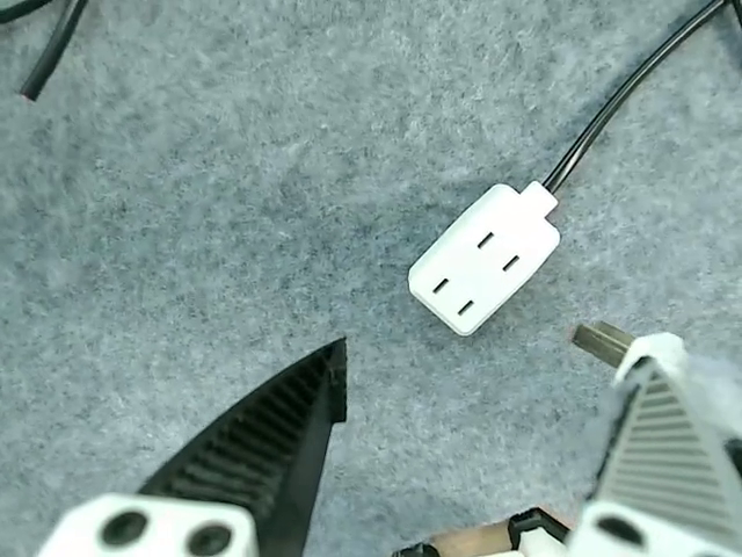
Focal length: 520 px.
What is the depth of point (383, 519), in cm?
23.3
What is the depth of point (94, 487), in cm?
23.9
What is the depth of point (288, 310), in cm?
20.6
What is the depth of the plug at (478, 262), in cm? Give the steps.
Physical size: about 5.6 cm
Edges: (431, 310), (548, 192)
Size in the image = sqrt((548 - 431)^2 + (310 - 192)^2) = 166 px
Depth = focal length * physical size / size in the image = 520 * 5.6 / 166 = 17.5 cm
